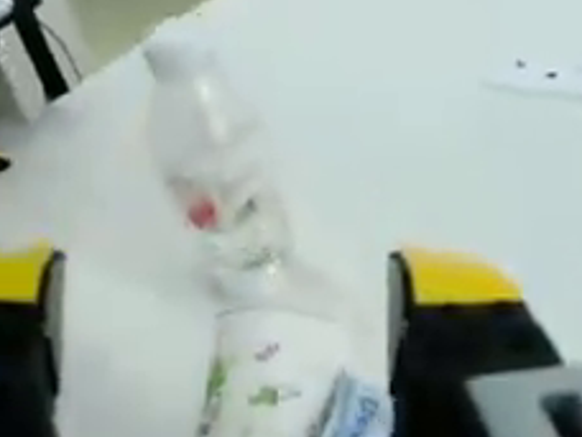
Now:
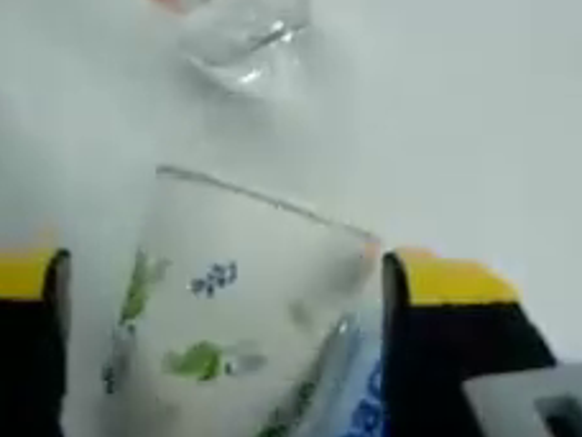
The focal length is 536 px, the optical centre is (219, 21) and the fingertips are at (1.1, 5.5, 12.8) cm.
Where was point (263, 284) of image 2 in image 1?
[296, 352]
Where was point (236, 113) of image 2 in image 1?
[243, 305]
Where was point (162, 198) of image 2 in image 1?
[225, 327]
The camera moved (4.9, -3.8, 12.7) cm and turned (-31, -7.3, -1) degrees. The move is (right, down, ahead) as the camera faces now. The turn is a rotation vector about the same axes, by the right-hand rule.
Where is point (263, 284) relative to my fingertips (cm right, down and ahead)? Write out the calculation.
Match in image 1: (296, 352)
Lens distortion: too large to triangulate
Depth by eye ≈ 11.2 cm
Right of the camera ≈ 1.0 cm
Down from the camera ≈ 6.0 cm
Offset = (right, down, depth) − fingertips = (1.0, 6.0, 11.2) − (1.1, 5.5, 12.8) = (-0.1, 0.5, -1.6) cm
Would the fingertips close on that exact spot? yes
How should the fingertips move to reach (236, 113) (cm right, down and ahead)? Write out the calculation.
Match in image 1: (243, 305)
Lens distortion: too large to triangulate
Depth by eye ≈ 21.6 cm
Right of the camera = (x − centre x) × depth / focal length = (236 − 219) × 21.6 / 536 = 0.7 cm
Down from the camera = (y − centre y) × depth / focal length = (113 − 21) × 21.6 / 536 = 3.7 cm
Offset = (right, down, depth) − fingertips = (0.7, 3.7, 21.6) − (1.1, 5.5, 12.8) = (-0.4, -1.8, 8.8) cm
Would the fingertips close on that exact spot? no
